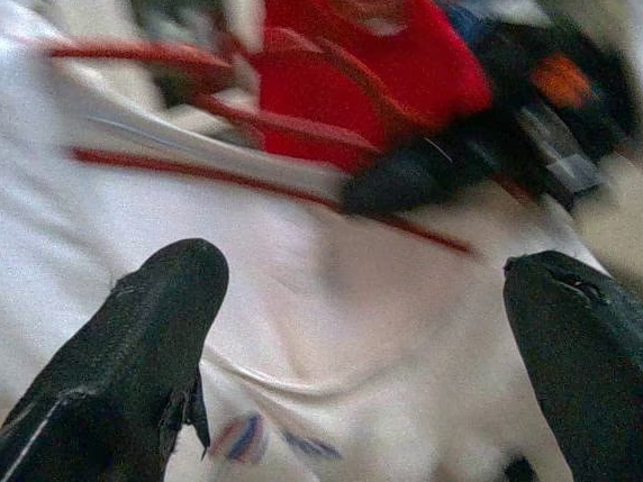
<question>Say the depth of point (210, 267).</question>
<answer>9.1 centimetres</answer>
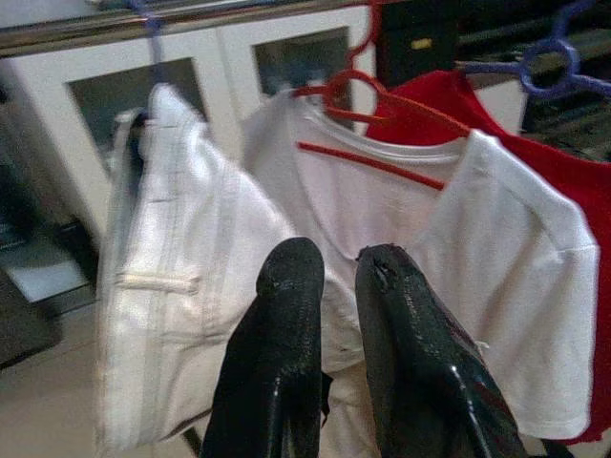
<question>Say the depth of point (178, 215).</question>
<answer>27.0 centimetres</answer>
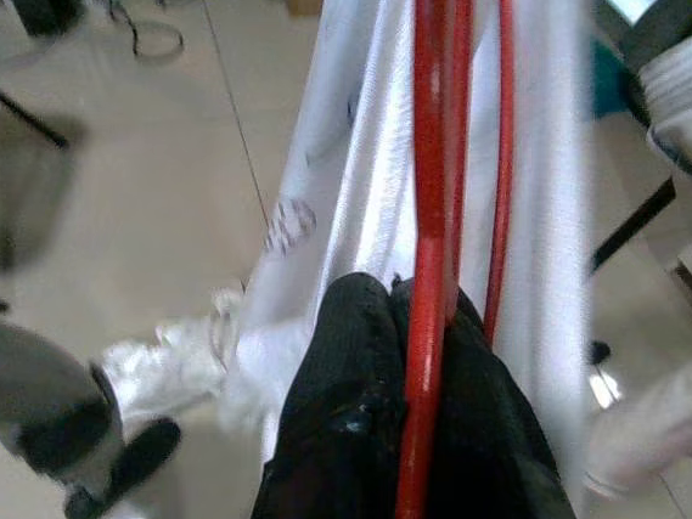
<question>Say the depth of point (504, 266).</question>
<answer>10.2 centimetres</answer>
